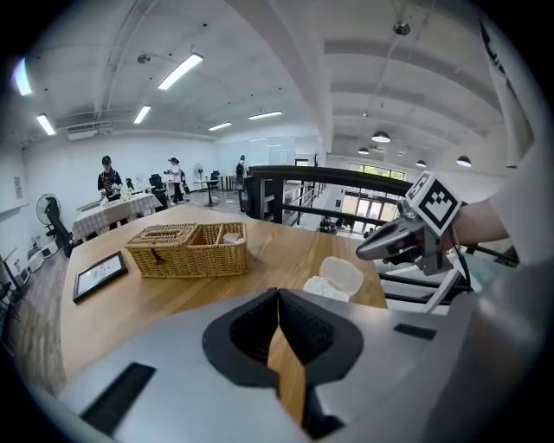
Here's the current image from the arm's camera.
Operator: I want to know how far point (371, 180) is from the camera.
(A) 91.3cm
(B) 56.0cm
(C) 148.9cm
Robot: B
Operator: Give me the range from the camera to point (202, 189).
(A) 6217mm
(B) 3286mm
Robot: A
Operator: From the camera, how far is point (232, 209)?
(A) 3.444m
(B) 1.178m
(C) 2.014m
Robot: A
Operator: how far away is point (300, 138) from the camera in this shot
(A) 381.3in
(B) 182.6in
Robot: B
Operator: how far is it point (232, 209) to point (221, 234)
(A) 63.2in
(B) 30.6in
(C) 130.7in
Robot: C
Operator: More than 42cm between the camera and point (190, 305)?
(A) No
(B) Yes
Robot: A
